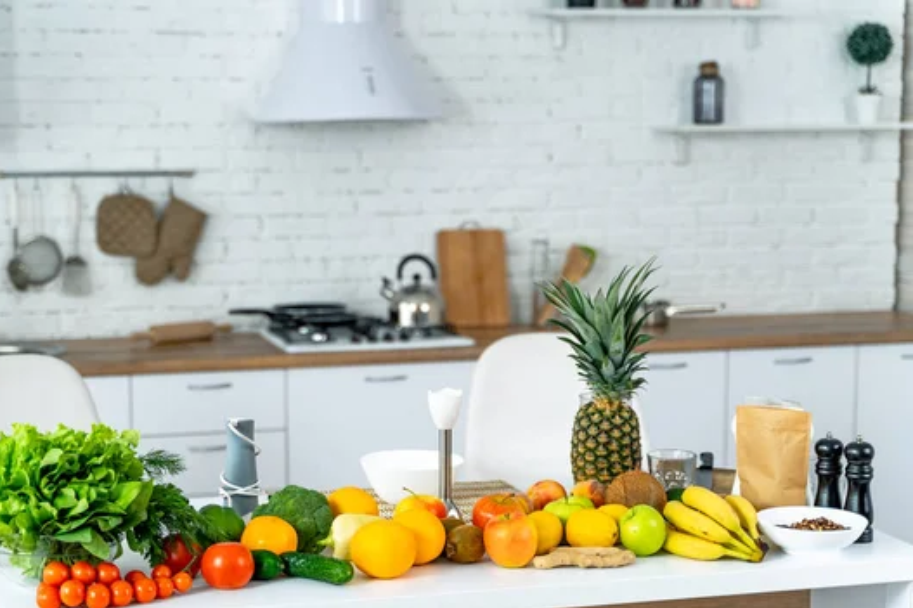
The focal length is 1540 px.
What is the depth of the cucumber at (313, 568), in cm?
253.1
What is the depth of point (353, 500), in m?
2.81
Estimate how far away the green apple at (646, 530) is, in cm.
268.9
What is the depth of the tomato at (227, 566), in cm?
249.6
